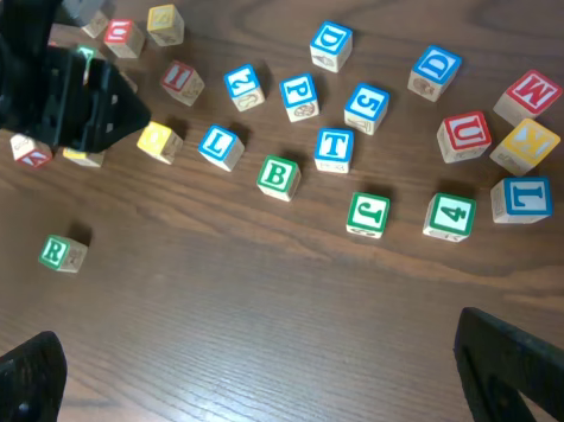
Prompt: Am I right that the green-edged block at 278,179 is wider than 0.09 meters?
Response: No

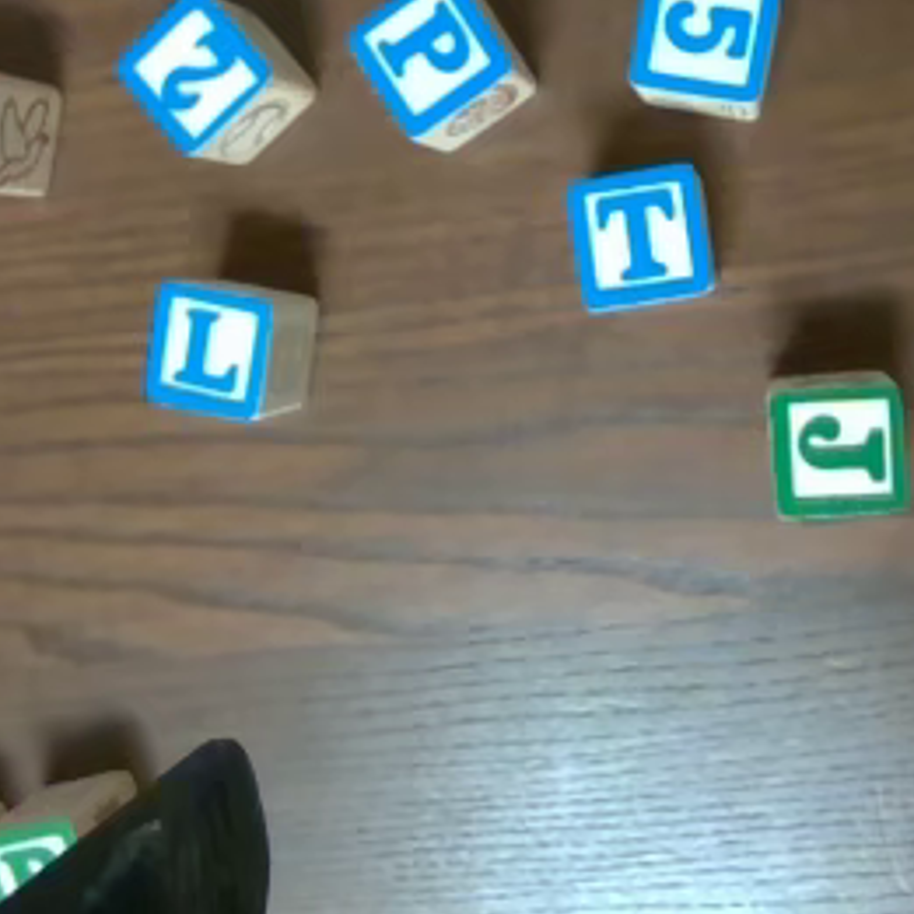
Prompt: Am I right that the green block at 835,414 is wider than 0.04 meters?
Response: No

